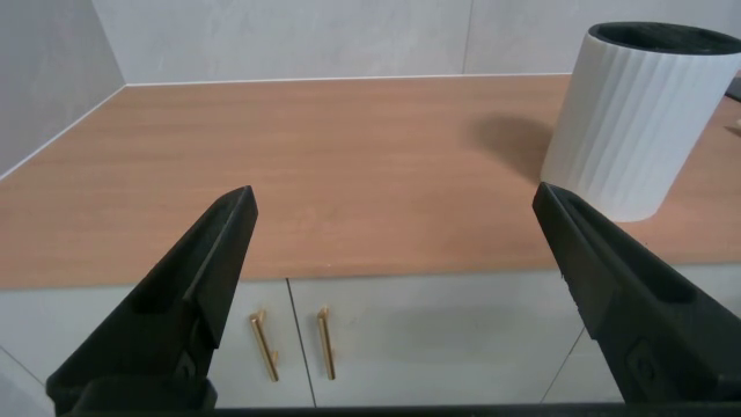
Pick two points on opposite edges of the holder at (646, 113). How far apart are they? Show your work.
Actual size ≈ 14.6 cm
Edges: (573, 72), (696, 141)
Size in pixels = √((696 - 573)² + (141 - 72)²) = 141 px
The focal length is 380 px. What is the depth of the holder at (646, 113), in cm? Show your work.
Depth = focal length · actual size / size in pixels = 380 · 14.6 / 141 = 39.3 cm
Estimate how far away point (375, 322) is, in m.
0.49
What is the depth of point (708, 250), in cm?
41.7
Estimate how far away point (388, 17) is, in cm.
80.1
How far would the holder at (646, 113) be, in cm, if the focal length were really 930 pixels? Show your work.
Depth = focal length · actual size / size in pixels = 930 · 14.6 / 141 = 96.3 cm
